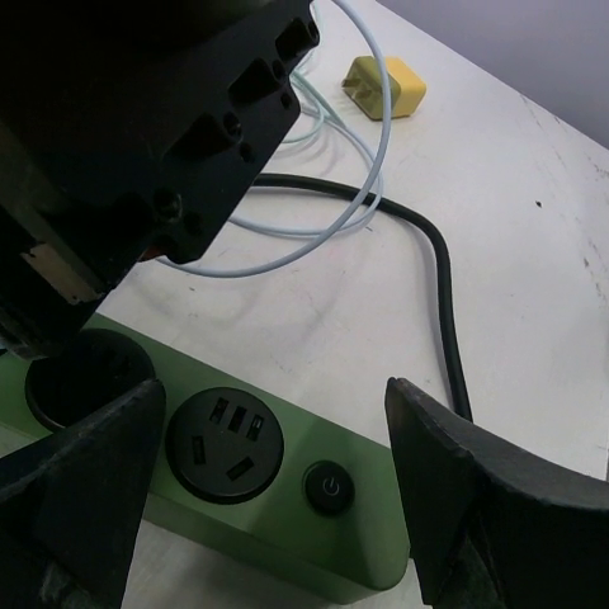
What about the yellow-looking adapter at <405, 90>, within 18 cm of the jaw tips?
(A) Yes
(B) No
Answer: (B) No
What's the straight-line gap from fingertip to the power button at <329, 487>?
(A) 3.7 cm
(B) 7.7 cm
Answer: (A) 3.7 cm
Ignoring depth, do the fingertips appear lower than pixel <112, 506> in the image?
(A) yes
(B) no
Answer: (B) no
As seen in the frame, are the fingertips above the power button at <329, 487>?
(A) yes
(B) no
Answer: (A) yes
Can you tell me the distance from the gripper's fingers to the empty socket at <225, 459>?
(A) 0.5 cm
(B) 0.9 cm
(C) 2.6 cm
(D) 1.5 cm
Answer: (C) 2.6 cm
